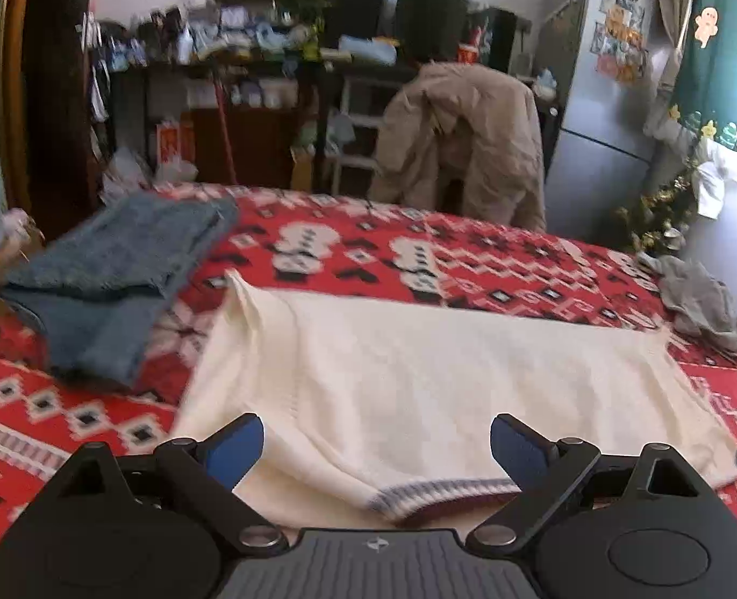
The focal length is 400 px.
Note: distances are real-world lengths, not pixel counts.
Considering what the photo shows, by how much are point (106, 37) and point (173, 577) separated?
2355 millimetres

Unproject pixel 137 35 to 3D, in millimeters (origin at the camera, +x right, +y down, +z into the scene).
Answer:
(-1224, -1423, 1507)

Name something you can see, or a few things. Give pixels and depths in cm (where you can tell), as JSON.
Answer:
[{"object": "cream knit sweater", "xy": [433, 359], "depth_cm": 28.1}, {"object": "beige coat", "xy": [459, 139], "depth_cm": 111.9}, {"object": "red patterned bedspread", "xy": [29, 424]}, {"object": "folded blue-grey garment", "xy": [110, 273], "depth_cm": 29.0}, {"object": "silver fridge", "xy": [605, 101], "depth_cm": 132.0}]

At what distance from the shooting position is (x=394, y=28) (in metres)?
1.628

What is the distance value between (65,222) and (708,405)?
232.4cm

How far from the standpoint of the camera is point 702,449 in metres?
0.224

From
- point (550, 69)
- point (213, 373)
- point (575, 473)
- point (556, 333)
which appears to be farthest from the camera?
point (550, 69)

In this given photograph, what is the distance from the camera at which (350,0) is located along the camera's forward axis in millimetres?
1324

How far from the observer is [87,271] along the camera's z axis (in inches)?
11.31

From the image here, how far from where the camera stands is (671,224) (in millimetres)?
1252

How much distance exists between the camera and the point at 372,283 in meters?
0.388

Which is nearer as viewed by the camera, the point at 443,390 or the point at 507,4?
the point at 443,390

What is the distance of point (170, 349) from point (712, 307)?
64.0 centimetres

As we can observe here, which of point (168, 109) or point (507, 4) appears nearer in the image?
point (507, 4)

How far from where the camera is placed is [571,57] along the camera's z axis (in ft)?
4.203

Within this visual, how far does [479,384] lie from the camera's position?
0.873ft

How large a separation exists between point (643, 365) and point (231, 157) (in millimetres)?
1680

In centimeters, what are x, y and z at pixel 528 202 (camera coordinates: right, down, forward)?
(50.2, -31.1, 117.0)
